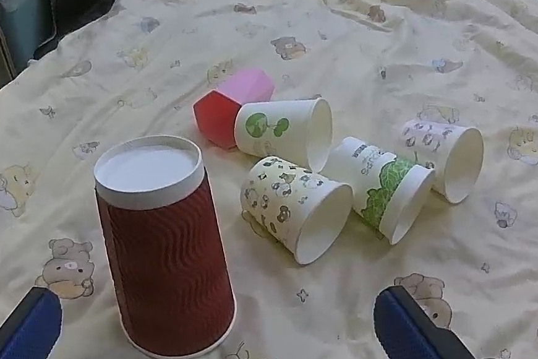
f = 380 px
Q: Which image direction, left or right, takes a centred tool away from the dark red ribbed paper cup located at (166, 260)?
A: right
Q: Would the dark red ribbed paper cup located at (166, 260) be in the half of this photo touching the neighbouring image if the neighbour went on the right?
A: no
